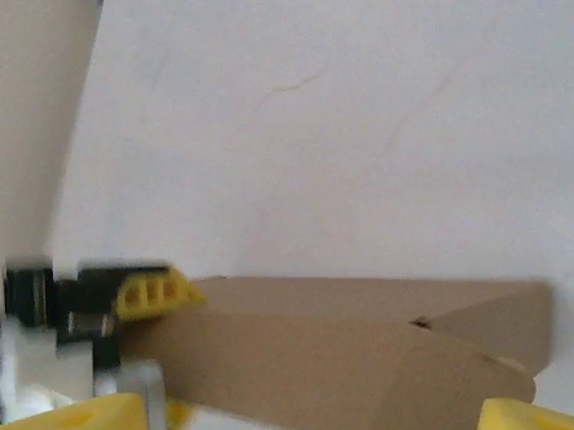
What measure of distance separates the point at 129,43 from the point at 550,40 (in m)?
0.565

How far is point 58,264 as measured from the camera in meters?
0.721

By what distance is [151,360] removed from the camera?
243mm

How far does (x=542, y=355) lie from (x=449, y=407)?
6.32 inches

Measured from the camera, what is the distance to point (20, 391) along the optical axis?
17.7cm

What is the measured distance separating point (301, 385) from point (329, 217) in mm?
256

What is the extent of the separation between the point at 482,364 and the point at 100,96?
708 millimetres

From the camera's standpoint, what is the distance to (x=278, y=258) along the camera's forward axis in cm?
44.9

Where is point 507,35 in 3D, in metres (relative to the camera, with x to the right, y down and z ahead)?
(0.155, -0.126, 0.356)

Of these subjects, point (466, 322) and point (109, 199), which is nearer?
point (466, 322)

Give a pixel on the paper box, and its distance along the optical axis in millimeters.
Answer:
[335,362], 173 millimeters

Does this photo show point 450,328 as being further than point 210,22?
No

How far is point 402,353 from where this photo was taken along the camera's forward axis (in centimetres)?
16.1

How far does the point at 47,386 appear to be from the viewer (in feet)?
0.569

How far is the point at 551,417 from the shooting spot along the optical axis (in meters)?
0.078

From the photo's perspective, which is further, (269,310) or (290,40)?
(290,40)

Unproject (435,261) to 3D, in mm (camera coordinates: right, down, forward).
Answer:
(104, 33, 352)

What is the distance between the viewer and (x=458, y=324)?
196 millimetres
